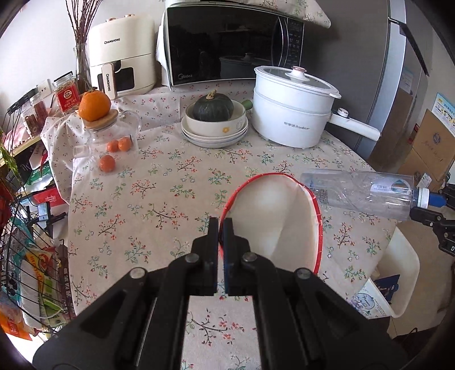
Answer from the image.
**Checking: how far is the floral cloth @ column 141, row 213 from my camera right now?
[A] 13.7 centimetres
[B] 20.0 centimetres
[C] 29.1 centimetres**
[C]

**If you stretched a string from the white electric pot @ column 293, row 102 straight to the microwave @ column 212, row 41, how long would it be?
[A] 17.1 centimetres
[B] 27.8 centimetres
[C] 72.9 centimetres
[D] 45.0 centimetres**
[B]

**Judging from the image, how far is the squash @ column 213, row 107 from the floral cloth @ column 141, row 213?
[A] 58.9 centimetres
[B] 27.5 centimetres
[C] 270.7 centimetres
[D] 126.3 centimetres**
[B]

